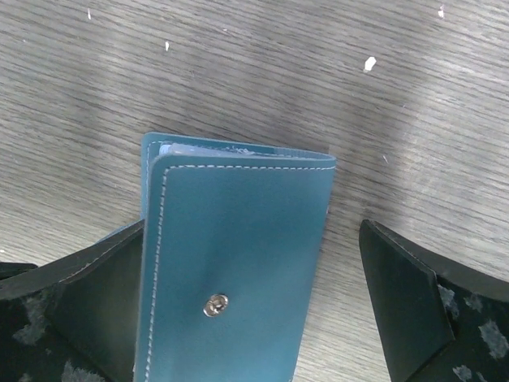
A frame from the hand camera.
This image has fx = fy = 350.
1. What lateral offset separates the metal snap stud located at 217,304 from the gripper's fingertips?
left by 1.3 centimetres
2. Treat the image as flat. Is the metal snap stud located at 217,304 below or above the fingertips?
below
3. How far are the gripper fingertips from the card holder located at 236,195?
4.6 centimetres
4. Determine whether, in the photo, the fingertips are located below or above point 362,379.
above
